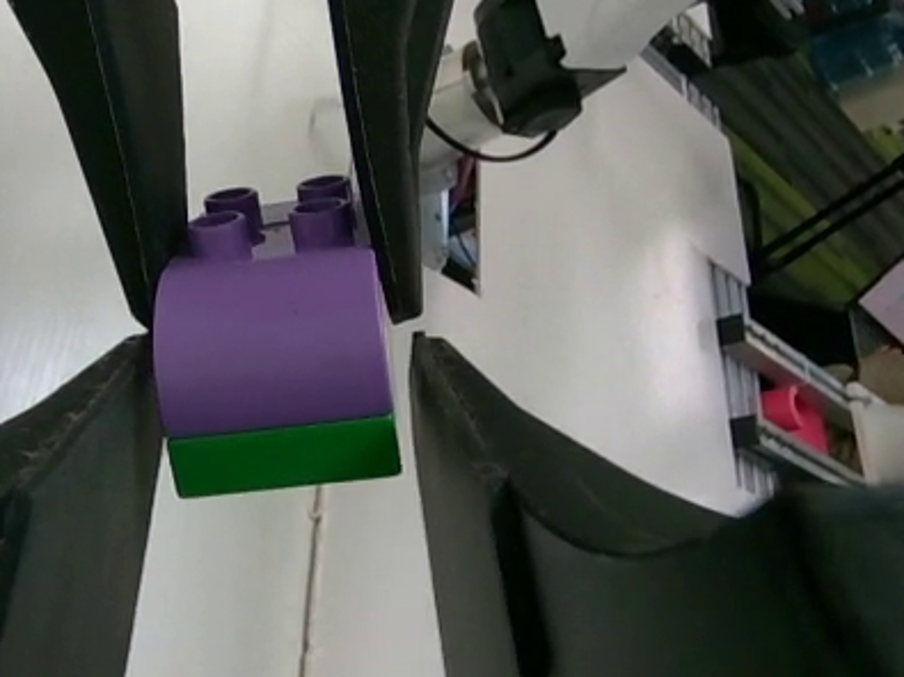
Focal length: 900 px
[request] Give the true size of the green lego at (344, 449) along its longest axis. In centimeters, please.
[reply] 3.1 centimetres
